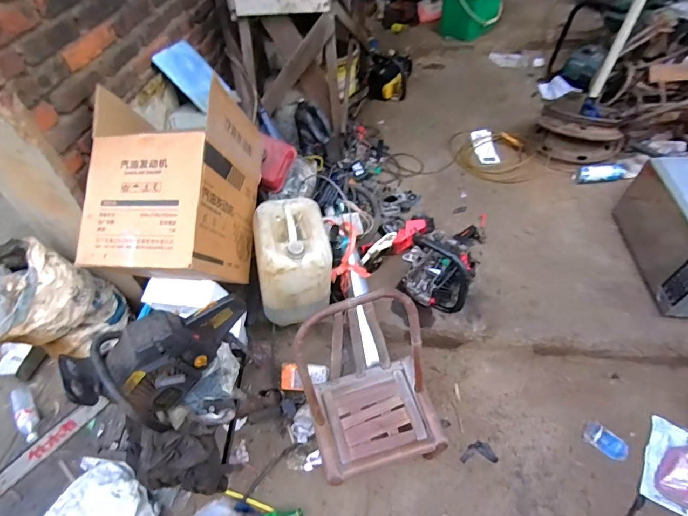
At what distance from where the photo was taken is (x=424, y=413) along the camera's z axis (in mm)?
1180

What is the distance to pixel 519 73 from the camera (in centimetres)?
238.1

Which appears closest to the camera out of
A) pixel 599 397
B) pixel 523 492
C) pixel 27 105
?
pixel 27 105

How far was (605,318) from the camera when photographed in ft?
4.644

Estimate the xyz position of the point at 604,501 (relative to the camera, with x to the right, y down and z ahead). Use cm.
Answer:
(74.0, 70.2, 122.5)

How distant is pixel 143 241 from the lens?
0.924 m

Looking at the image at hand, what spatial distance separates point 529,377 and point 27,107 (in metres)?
1.676

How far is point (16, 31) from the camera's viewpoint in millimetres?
836

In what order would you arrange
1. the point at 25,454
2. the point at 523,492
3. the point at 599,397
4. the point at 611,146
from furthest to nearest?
the point at 611,146 → the point at 599,397 → the point at 523,492 → the point at 25,454

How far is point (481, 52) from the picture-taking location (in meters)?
2.549

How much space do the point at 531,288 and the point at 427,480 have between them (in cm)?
75.3

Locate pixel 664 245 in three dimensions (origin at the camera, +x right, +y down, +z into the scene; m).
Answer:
(1.098, -0.042, 1.498)

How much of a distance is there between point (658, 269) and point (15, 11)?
6.808ft

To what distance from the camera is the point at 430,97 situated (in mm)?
2249

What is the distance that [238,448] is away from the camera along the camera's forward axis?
132.6 cm

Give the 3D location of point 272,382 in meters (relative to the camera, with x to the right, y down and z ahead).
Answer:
(-0.271, 0.466, 1.437)

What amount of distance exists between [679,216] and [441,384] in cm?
96.4

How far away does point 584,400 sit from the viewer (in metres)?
1.394

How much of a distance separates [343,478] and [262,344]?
22.35 inches

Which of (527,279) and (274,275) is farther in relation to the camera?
(527,279)

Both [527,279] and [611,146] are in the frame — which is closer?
[527,279]

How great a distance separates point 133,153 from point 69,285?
21.56 inches

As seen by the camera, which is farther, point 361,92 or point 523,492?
point 361,92
